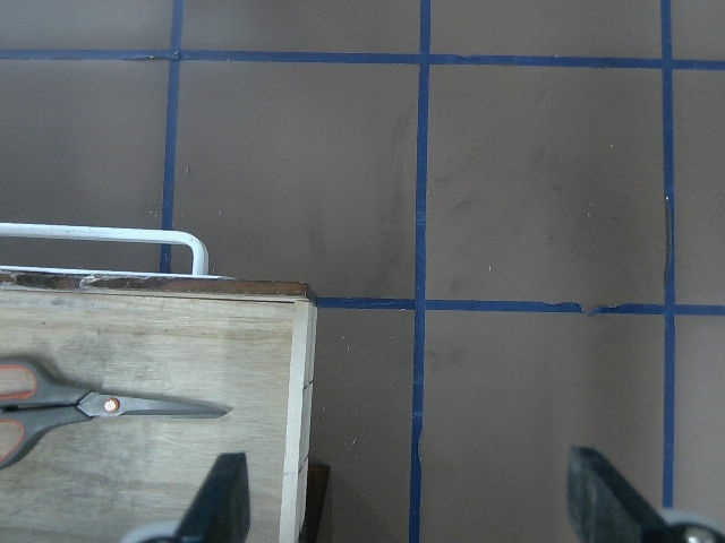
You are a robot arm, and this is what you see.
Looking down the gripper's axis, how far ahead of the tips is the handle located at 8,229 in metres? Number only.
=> 0.199
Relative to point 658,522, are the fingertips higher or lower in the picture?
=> higher
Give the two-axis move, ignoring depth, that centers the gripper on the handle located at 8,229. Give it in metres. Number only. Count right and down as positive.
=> -0.254, -0.067
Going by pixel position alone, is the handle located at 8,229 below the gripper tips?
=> no
